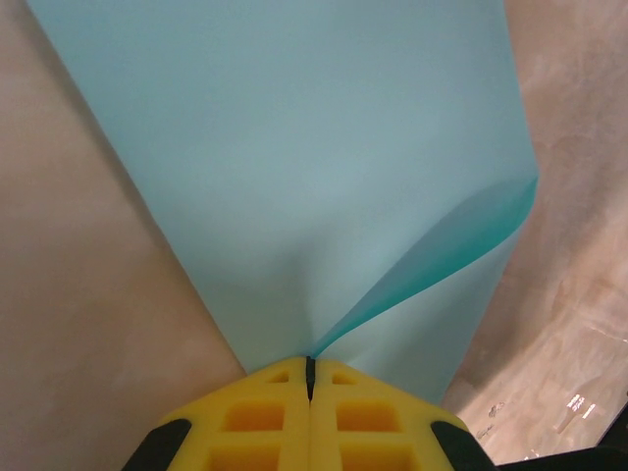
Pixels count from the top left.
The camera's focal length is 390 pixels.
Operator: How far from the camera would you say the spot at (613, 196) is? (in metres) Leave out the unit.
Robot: 0.168
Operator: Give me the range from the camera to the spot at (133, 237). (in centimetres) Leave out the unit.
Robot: 6.5
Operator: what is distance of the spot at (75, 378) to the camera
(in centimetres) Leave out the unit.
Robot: 6.6
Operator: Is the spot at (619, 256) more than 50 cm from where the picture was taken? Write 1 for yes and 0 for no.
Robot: 0
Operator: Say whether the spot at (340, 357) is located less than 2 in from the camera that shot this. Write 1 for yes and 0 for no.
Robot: 0
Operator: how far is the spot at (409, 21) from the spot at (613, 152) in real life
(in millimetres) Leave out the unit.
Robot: 126
